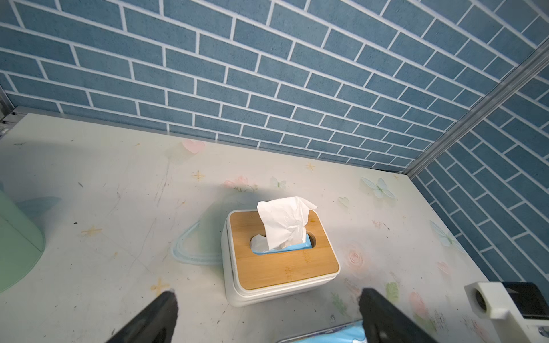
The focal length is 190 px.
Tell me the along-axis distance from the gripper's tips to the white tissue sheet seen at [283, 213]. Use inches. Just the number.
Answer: 5.9
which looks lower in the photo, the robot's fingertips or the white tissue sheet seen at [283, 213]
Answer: the robot's fingertips
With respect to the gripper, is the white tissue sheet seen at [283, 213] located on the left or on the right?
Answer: right
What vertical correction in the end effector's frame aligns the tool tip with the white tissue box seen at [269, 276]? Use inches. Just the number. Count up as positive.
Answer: -5.6
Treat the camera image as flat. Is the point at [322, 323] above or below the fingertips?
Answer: below
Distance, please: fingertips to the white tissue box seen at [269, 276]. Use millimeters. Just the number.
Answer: 187
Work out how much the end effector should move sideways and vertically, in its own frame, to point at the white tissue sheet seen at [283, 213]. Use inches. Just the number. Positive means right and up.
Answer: 0.8, -2.4
